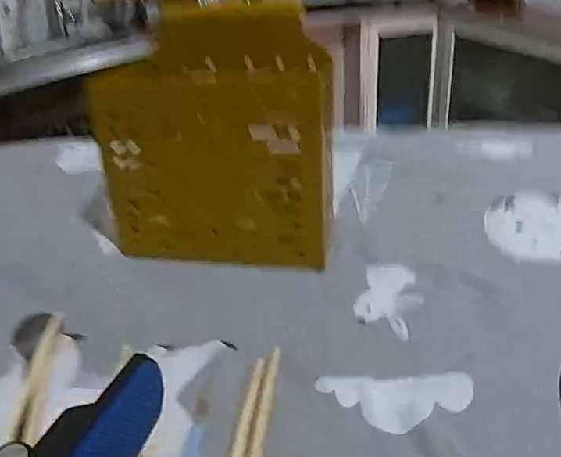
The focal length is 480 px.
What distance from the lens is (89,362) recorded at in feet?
0.857

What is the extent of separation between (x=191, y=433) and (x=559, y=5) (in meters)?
1.985

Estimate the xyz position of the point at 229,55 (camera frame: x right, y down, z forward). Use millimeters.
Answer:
(-39, -123, 330)

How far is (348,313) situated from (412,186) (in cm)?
16.0

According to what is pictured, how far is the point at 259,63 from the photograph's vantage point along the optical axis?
32.9cm

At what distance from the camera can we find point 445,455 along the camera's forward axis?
7.70 inches

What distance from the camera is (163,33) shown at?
12.87 inches

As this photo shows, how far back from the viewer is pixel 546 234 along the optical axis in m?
0.327

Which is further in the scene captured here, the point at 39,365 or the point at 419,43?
the point at 419,43

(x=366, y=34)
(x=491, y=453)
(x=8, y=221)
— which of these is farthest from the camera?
(x=366, y=34)

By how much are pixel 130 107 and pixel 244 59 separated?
3.67 inches

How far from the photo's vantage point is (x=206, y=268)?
32.9 centimetres

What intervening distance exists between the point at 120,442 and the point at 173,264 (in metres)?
0.250

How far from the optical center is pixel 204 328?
0.281 metres

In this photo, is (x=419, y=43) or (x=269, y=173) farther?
(x=419, y=43)

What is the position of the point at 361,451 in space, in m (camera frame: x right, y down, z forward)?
(0.034, 0.103, 0.203)

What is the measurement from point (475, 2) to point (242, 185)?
1686 mm

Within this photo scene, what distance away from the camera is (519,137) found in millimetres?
461

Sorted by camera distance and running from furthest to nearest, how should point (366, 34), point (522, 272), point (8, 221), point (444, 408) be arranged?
point (366, 34) > point (8, 221) > point (522, 272) > point (444, 408)

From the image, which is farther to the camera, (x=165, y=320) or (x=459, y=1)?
(x=459, y=1)

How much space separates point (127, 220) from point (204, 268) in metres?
0.065

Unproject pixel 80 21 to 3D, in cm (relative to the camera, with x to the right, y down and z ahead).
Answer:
(-67.4, -65.3, 137.3)

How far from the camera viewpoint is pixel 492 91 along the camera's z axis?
1.395 meters
